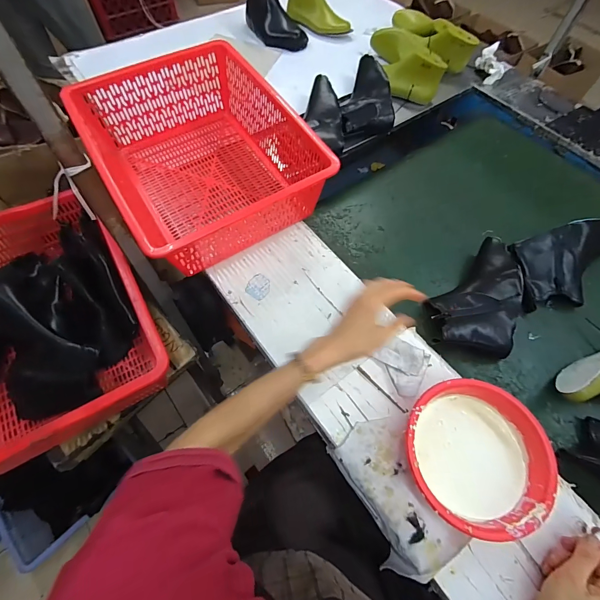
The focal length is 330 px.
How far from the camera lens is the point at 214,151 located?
78.3 centimetres

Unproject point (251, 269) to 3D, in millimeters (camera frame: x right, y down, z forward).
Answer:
(-97, -60, 654)

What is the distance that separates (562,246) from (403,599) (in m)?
0.697

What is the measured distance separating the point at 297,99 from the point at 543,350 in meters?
0.818

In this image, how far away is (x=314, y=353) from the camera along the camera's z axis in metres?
0.431

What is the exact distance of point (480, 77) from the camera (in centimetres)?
101.2

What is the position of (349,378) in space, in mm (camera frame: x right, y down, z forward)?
(83, 133, 555)

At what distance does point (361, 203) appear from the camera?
80.4cm

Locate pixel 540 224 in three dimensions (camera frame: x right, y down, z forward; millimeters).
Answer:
(695, -218, 944)

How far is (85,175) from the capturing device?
1.478 ft

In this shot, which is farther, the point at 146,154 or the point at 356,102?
the point at 356,102

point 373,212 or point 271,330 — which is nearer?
point 271,330

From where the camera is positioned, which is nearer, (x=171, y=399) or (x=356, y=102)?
(x=356, y=102)

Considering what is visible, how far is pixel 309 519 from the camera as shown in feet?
1.675

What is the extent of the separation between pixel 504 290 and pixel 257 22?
3.547ft

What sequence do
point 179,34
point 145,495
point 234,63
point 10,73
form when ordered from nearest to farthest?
point 145,495
point 10,73
point 234,63
point 179,34

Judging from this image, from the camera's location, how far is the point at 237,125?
2.694 ft

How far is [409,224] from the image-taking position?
78.0cm

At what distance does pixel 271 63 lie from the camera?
0.977 metres

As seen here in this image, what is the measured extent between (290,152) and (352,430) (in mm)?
556

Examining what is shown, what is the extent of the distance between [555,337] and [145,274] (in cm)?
80.8

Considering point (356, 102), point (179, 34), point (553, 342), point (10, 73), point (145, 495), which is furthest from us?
point (179, 34)

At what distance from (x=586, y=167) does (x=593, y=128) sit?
16.1 centimetres
